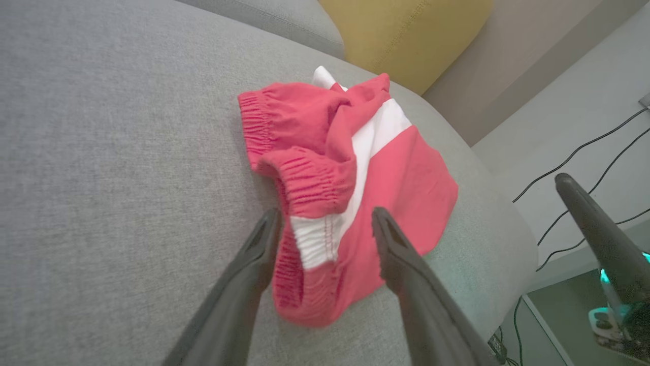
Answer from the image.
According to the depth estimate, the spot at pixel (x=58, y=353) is 84 mm from the camera.
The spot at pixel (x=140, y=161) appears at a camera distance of 136 mm.
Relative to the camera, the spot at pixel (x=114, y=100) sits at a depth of 147 mm.
